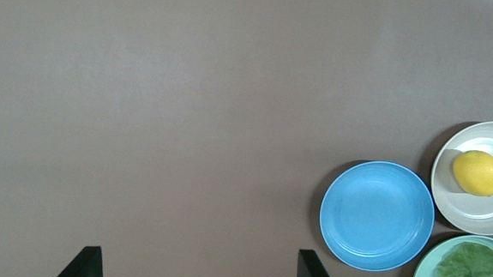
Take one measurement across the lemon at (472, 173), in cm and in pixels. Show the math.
Physical span ≈ 7.0 cm
Edges: (472, 151), (472, 194)
Span in the image = 194 - 151 = 43 px
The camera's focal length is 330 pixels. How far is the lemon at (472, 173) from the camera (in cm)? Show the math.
Depth = focal length * physical span / span in the image = 330 * 7.0 / 43 = 53.7 cm
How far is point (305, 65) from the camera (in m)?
0.588
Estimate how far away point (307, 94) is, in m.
0.592
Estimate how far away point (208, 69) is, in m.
0.595
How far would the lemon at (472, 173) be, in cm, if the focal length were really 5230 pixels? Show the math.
Depth = focal length * physical span / span in the image = 5230 * 7.0 / 43 = 851.4 cm
